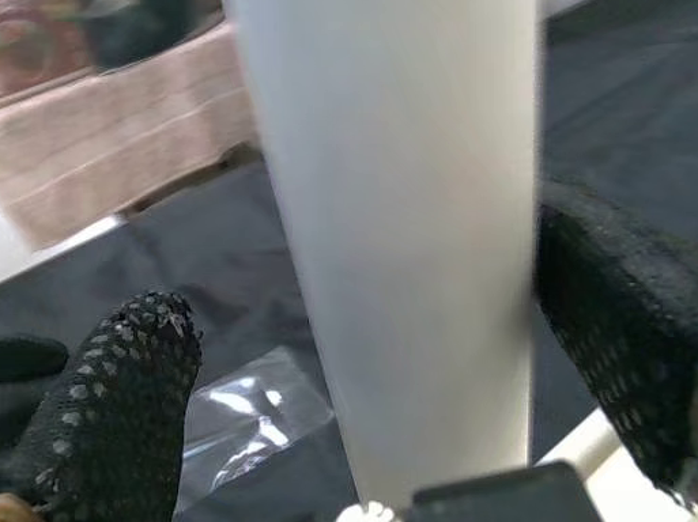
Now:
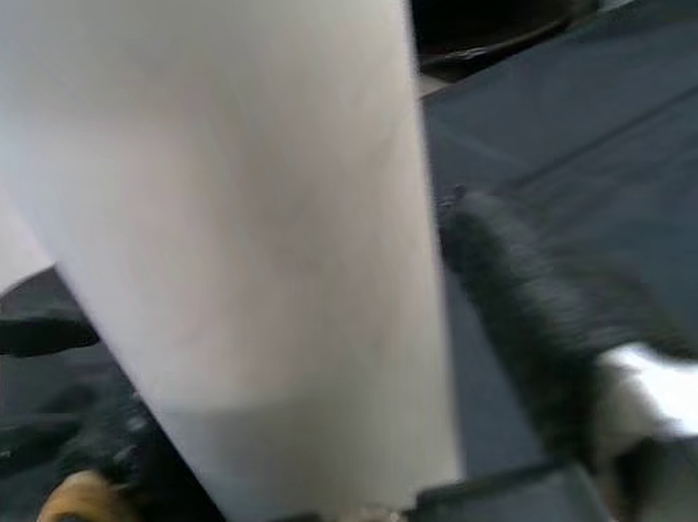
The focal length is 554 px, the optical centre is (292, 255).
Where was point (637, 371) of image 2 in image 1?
out of view
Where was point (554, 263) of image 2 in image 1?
on the gripper
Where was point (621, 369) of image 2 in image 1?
out of view
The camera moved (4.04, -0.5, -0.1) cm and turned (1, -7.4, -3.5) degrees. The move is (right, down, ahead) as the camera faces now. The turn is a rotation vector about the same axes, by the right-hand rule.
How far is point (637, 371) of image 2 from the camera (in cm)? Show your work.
In image 1: out of view, so can't triangulate
Estimated depth ≈ 6.4 cm
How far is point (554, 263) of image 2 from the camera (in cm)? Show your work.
In image 1: it moves with the camera, so can't triangulate
Estimated depth ≈ 6.8 cm
